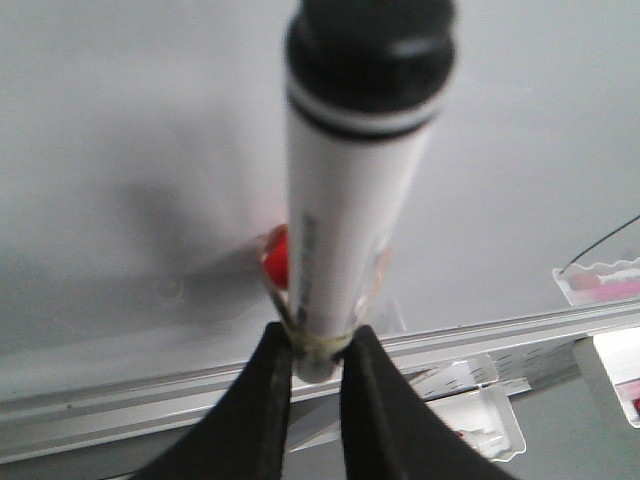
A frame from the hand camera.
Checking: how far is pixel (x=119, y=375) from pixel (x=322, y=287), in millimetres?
Best guess: 129 millimetres.
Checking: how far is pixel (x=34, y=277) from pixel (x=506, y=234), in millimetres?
Best guess: 127 millimetres.
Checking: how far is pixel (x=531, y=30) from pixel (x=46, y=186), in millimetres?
Best guess: 80 millimetres.
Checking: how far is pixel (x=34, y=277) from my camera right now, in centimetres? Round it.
About 10 centimetres.
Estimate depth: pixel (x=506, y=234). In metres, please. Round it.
0.15 metres, roughly.
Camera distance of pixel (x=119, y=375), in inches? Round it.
The depth is 7 inches.
